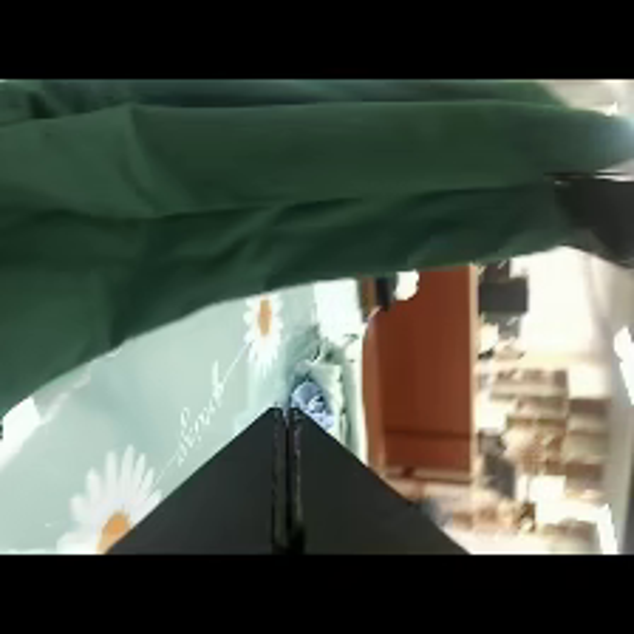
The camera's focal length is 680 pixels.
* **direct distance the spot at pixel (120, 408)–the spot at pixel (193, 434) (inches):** 4.4
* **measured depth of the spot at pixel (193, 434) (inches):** 21.2
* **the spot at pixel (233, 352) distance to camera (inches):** 24.5
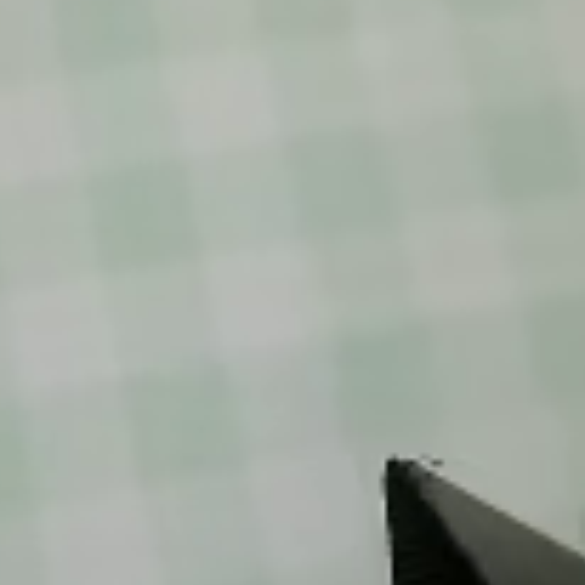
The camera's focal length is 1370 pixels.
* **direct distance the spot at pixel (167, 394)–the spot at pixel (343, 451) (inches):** 2.7
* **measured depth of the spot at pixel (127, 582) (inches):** 19.1
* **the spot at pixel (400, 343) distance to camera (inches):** 20.6
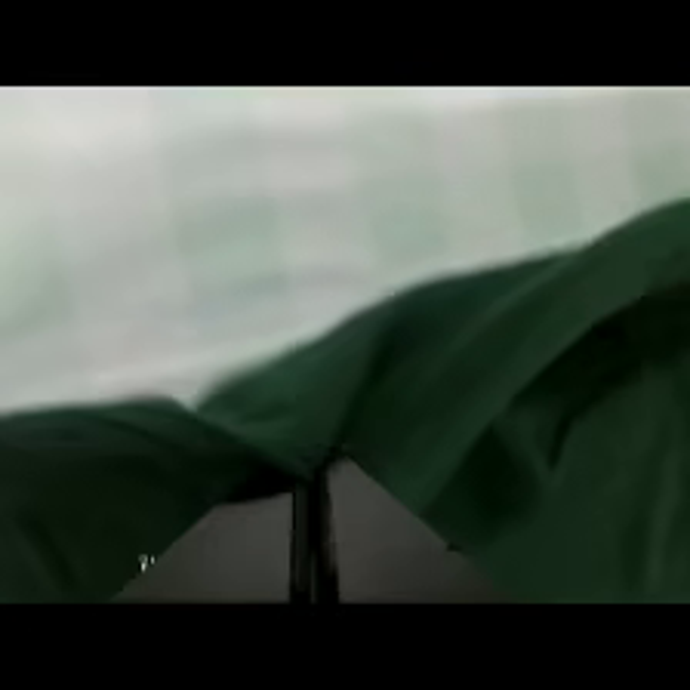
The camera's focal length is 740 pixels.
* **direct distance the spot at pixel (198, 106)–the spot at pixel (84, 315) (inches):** 3.4
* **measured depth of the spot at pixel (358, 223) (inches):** 11.6
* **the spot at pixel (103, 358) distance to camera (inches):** 9.8
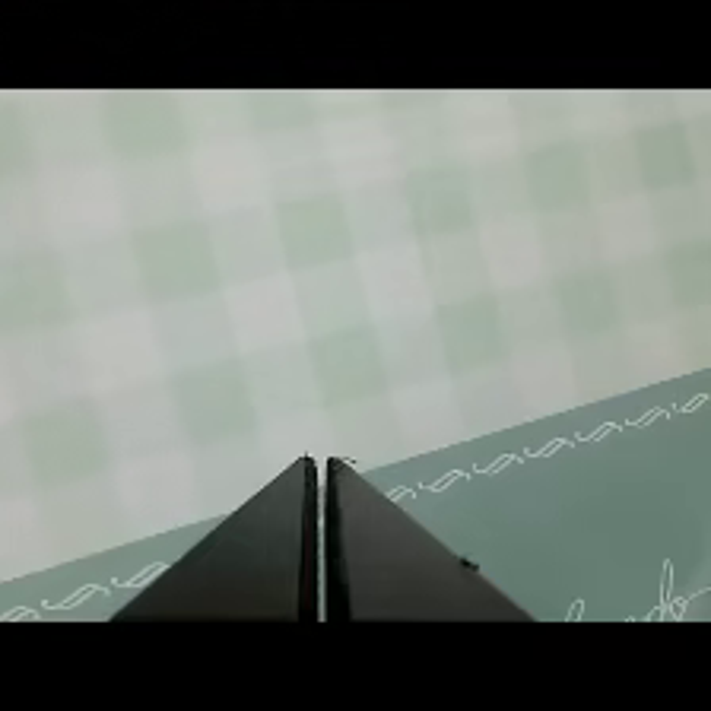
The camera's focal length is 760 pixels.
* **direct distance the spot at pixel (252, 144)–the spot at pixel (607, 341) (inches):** 9.6
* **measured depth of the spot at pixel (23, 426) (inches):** 15.3
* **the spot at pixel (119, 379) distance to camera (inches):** 15.8
